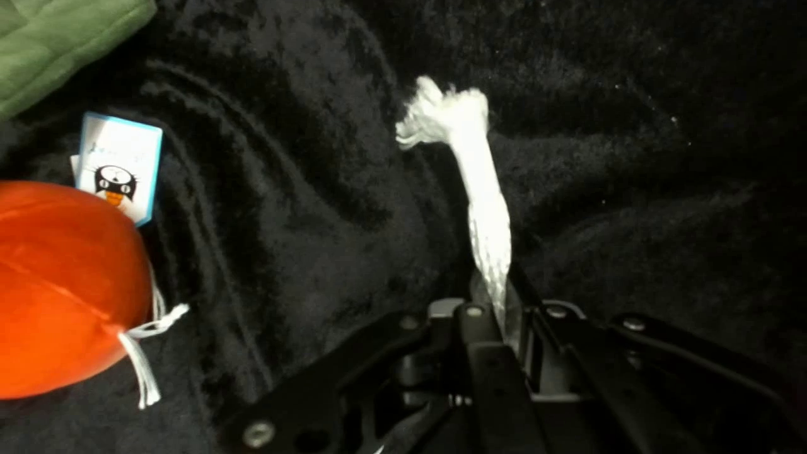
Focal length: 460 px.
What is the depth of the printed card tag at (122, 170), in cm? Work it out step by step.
Physical size ≈ 3.9 cm
Opposite edges: (70, 160), (156, 177)
Size in the image = √((156 − 70)² + (177 − 160)²) = 88 px
Distance = focal length × physical size ÷ size in the image = 460 × 3.9 ÷ 88 = 20.4 cm
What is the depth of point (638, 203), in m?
0.183
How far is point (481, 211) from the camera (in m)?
0.159
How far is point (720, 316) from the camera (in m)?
0.186
